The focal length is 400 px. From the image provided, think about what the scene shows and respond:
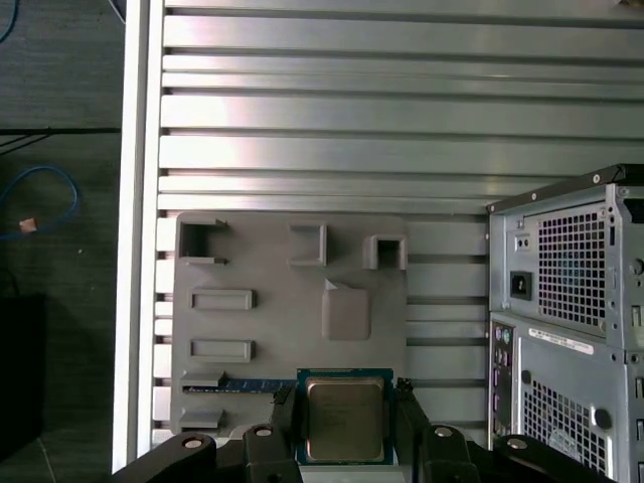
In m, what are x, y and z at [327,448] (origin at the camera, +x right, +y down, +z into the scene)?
(0.003, 0.076, 0.150)

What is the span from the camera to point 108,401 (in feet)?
3.93

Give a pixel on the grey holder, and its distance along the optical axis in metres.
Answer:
(253, 273), 0.374 metres

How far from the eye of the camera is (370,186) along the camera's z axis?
1.268 feet

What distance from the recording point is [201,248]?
375mm

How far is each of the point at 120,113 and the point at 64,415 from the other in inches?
37.14

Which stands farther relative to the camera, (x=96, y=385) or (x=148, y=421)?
(x=96, y=385)

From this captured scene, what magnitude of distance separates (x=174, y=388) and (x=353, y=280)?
195mm

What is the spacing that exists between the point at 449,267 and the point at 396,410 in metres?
0.27

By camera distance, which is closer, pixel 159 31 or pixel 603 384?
pixel 603 384

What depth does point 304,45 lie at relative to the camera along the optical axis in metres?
0.39

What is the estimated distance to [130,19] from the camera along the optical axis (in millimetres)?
387

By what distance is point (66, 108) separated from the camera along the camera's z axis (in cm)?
124.7

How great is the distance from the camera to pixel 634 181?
218mm

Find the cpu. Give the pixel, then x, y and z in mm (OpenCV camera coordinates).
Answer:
(344, 424), at (9, 67, 151)

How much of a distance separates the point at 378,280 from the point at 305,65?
0.22 metres

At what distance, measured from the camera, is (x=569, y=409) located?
257 mm

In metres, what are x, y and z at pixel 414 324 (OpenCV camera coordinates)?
(0.090, 0.074, 0.383)
